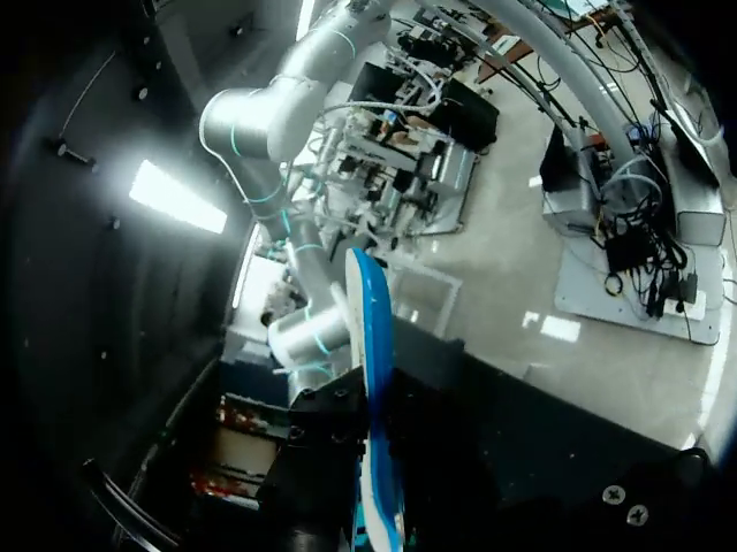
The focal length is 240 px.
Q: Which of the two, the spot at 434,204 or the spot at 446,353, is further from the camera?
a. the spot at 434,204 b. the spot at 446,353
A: a
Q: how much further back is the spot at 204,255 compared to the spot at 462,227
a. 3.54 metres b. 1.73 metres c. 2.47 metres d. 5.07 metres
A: b
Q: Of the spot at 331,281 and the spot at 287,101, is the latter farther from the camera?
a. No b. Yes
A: a
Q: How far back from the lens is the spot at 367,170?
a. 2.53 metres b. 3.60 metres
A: b
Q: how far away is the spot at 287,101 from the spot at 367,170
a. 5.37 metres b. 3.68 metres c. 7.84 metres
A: b
